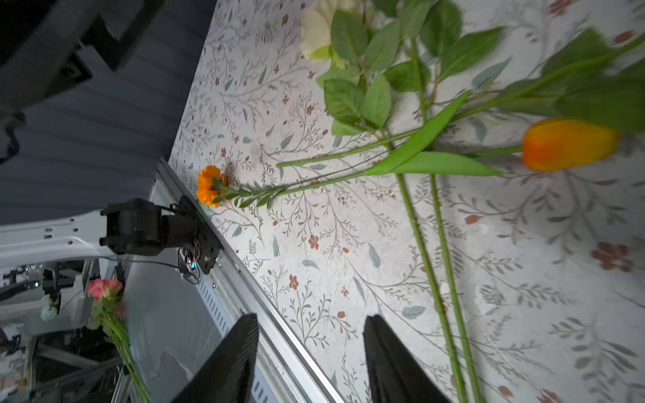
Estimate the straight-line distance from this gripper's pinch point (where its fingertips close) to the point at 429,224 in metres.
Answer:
0.171

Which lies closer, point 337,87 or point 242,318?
point 242,318

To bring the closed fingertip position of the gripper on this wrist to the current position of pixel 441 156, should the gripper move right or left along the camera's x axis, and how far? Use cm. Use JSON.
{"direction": "right", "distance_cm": 11.1}

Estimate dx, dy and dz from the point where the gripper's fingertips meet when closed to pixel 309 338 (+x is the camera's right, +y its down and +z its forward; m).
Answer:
(-0.005, 0.120, 0.198)

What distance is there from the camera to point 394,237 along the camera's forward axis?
23.9 cm

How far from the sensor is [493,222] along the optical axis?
192 millimetres

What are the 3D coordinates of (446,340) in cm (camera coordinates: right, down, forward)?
(11.9, 11.9, 20.1)

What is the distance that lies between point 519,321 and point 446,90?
197mm

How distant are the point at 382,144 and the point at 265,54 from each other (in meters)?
0.289

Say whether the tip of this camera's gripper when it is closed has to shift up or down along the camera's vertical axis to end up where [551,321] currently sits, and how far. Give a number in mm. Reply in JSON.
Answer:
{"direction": "down", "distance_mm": 35}

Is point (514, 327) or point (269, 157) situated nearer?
point (514, 327)

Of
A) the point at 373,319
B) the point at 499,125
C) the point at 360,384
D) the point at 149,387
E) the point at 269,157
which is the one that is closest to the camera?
the point at 373,319

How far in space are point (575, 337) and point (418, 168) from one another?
15.5 centimetres

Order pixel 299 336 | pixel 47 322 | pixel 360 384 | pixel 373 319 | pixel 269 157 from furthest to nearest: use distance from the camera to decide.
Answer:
pixel 47 322 → pixel 269 157 → pixel 299 336 → pixel 360 384 → pixel 373 319

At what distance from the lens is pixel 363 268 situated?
10.14 inches

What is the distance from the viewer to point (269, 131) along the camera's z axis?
1.244ft

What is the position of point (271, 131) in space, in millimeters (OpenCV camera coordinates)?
(-68, -101, 375)

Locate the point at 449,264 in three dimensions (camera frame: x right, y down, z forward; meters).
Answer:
(0.118, 0.054, 0.193)

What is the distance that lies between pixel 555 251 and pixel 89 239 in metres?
0.560

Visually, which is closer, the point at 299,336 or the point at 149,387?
the point at 299,336

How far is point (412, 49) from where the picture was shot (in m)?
0.239

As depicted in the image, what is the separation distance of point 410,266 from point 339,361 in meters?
0.137

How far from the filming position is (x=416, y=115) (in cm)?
23.8

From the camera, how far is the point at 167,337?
0.531 m

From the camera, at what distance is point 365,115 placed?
0.253m

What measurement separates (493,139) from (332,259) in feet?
0.652

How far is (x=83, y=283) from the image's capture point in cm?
105.0
